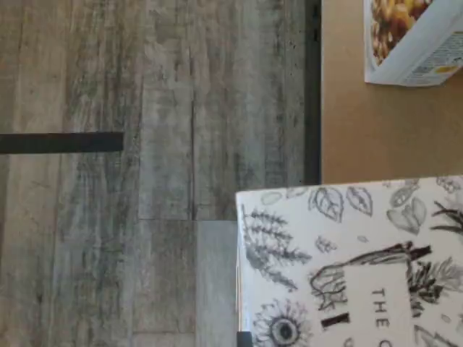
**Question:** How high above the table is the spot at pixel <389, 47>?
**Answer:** It's 54 millimetres up.

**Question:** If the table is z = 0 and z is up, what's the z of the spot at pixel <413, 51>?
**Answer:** Its height is 62 millimetres.

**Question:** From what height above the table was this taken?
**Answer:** It's 322 millimetres up.

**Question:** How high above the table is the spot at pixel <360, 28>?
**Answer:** Its height is 0 millimetres.

